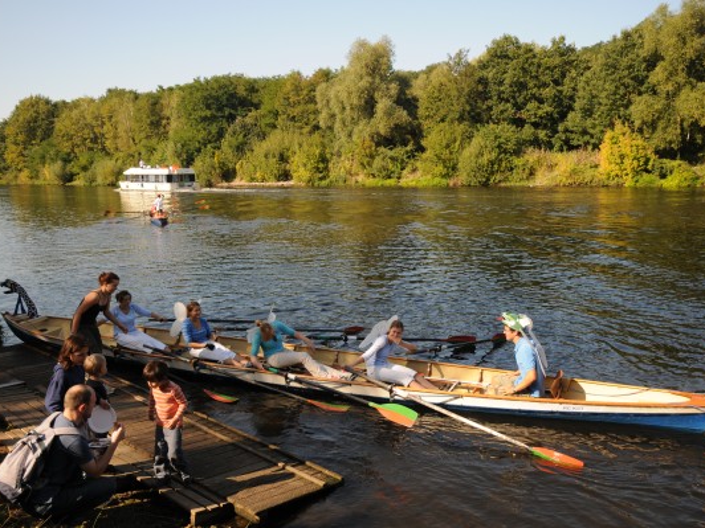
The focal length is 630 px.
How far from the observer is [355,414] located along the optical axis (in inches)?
524

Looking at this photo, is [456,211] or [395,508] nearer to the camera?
[395,508]

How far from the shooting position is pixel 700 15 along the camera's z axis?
6253 centimetres

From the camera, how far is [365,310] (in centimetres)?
2222

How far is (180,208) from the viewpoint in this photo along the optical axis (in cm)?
6145

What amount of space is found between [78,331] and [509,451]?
338 inches

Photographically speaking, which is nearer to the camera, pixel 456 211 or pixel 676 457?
pixel 676 457

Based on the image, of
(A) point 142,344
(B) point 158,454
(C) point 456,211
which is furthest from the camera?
(C) point 456,211

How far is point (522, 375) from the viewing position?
12.4 m

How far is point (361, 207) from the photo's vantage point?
57.2 m

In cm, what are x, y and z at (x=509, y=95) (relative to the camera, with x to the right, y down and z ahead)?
(1957, -2098, 7865)

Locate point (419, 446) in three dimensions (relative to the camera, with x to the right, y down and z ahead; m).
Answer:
(1.26, 3.44, 11.89)

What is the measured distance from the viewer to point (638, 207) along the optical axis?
48.6 metres

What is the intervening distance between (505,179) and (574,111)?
10849 millimetres

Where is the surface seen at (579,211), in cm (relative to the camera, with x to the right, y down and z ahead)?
(1733, -404, 4808)

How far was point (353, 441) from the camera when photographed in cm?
1209

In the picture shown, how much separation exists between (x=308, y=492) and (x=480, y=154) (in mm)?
70411

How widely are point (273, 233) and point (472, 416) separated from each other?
1201 inches

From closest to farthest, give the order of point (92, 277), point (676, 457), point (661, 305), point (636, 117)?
point (676, 457) → point (661, 305) → point (92, 277) → point (636, 117)

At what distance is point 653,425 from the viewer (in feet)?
39.4

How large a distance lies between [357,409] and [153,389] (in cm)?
559

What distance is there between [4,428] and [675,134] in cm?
6846

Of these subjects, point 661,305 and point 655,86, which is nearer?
point 661,305
